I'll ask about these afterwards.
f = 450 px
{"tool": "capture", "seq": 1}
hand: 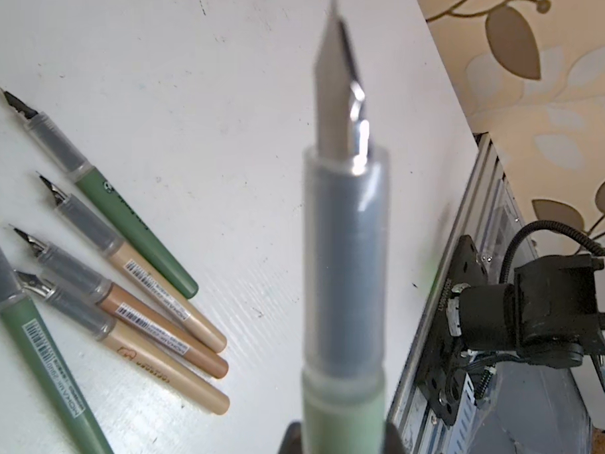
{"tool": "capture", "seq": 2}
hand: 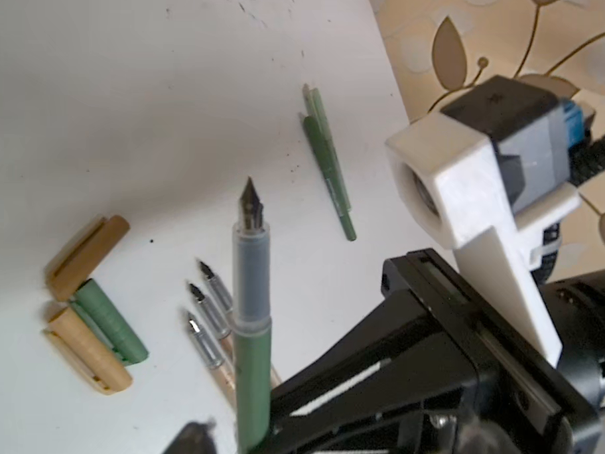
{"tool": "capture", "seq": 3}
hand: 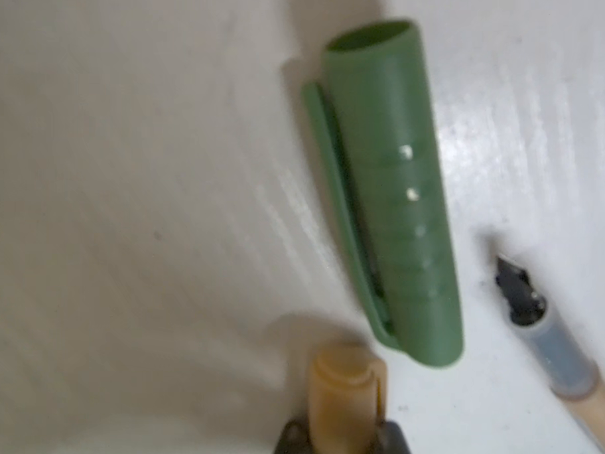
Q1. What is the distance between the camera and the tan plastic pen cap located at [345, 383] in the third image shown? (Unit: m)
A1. 0.080

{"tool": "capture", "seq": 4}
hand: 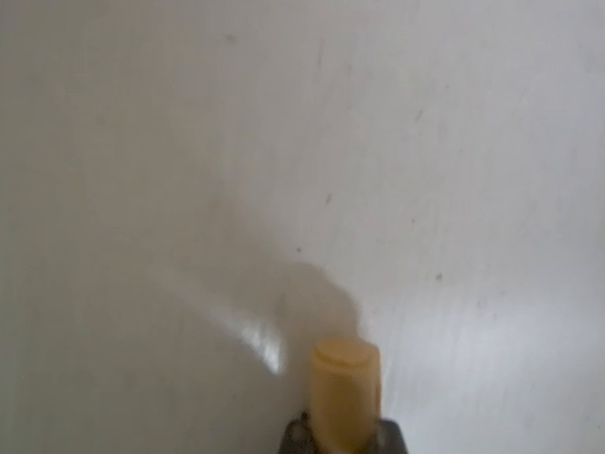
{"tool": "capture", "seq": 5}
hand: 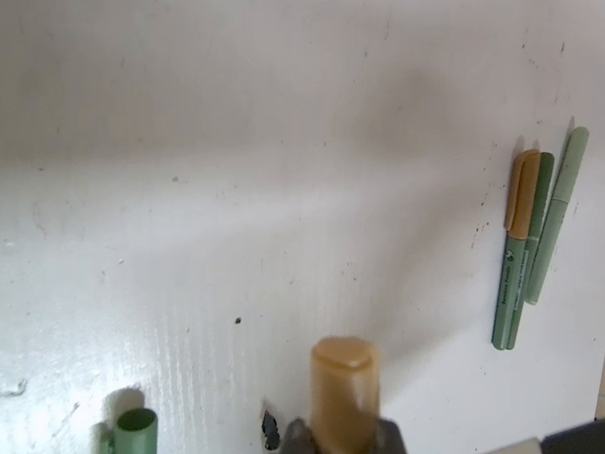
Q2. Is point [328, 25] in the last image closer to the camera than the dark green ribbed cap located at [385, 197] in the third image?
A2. no

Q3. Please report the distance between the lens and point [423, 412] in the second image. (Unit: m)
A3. 0.147

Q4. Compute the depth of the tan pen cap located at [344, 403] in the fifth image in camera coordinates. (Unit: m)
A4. 0.082

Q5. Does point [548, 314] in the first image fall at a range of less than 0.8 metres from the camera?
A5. yes

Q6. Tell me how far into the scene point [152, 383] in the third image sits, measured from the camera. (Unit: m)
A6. 0.086

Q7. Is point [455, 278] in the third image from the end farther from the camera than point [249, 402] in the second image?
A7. no

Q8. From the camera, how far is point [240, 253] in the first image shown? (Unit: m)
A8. 0.286

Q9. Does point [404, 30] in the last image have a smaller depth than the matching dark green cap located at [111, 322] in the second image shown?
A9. yes

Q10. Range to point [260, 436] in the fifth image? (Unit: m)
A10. 0.202

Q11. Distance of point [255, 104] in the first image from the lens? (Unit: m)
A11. 0.312

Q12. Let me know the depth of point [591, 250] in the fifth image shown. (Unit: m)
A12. 0.427

